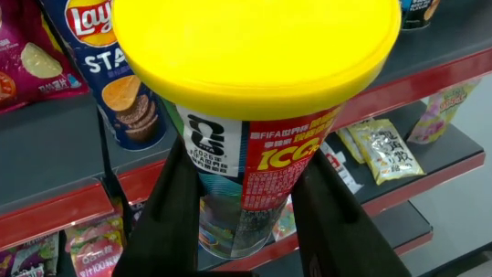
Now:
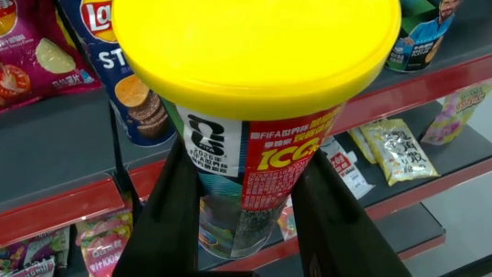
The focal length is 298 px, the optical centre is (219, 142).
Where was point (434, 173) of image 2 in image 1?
[420, 171]
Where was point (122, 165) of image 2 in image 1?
[111, 170]
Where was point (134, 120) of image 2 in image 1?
[122, 124]
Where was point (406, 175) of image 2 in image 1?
[394, 174]
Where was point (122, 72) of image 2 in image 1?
[109, 76]
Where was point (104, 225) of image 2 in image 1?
[94, 231]
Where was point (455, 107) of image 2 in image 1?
[439, 107]
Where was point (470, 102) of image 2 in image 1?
[453, 102]
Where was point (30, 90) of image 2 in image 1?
[16, 95]
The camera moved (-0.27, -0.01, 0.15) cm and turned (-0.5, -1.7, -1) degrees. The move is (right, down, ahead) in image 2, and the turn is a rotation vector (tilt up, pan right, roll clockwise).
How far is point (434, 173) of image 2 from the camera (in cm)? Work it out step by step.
Same point in image 1: (420, 171)
Lens distortion: small
Without the rotation = (420, 171) rotated by (0.5, 1.7, 1) degrees = (432, 173)
Shift in x = 432 − 434 = -2 px, too small to triangulate
Estimated depth ≈ 73.5 cm
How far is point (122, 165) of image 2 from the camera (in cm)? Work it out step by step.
Same point in image 1: (111, 170)
Lens distortion: small
Without the rotation = (111, 170) rotated by (0.5, 1.7, 1) degrees = (121, 165)
Shift in x = 121 − 122 = -1 px, too small to triangulate
Estimated depth ≈ 34.4 cm
